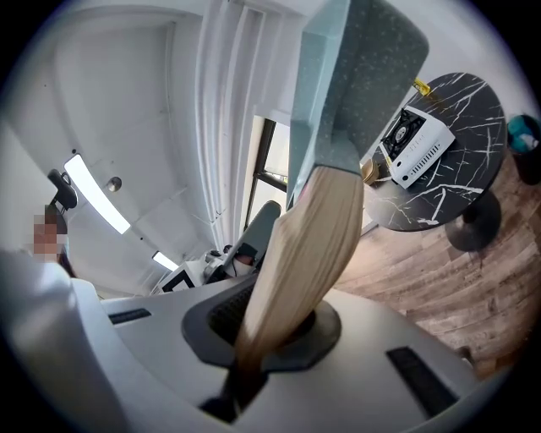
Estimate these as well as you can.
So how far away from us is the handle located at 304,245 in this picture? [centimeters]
5.1 cm
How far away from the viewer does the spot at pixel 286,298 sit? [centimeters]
5.1 cm
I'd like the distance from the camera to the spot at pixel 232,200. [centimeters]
234.3 cm
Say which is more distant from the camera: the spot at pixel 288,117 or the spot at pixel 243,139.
the spot at pixel 243,139
